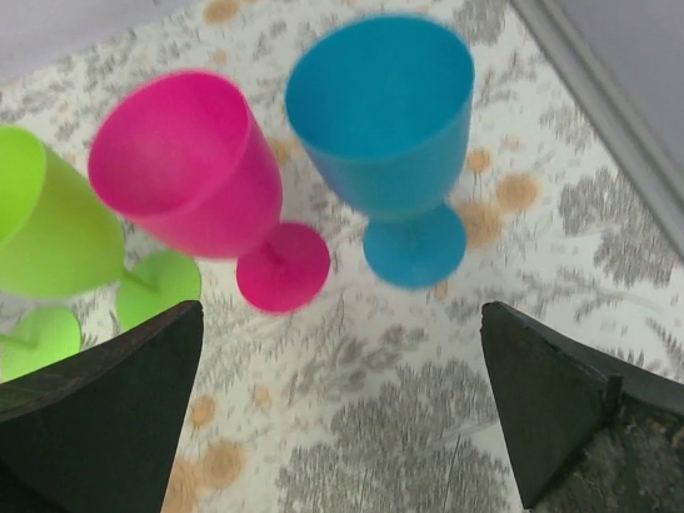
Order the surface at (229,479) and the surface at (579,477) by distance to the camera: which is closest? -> The surface at (579,477)
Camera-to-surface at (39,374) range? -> 9.1 centimeters
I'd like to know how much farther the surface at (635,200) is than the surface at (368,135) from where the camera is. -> 6.3 centimeters
